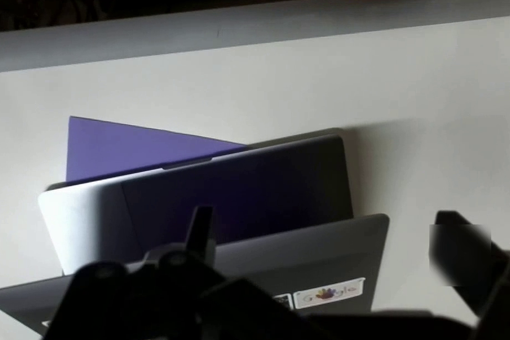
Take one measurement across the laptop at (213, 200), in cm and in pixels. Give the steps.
Real span ~ 30.4 cm
Opposite edges: (49, 233), (347, 174)
Span in pixels = sqrt((347 - 49)**2 + (233 - 174)**2) = 304 px
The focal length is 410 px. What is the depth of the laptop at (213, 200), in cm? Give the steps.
Distance = focal length * real span / span in pixels = 410 * 30.4 / 304 = 41.0 cm
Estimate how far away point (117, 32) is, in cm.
36.9
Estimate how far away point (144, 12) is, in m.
1.042
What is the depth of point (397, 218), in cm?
42.8
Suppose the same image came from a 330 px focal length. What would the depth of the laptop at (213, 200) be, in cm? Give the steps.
Distance = focal length * real span / span in pixels = 330 * 30.4 / 304 = 33.0 cm
